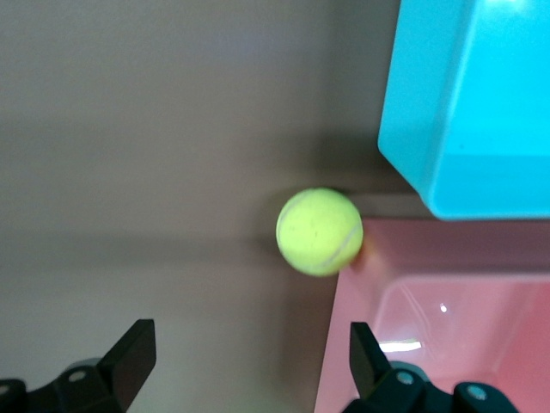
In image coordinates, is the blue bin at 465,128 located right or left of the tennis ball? Right.
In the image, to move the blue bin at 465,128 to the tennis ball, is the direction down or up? Down.
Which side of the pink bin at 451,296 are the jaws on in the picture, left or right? Left.
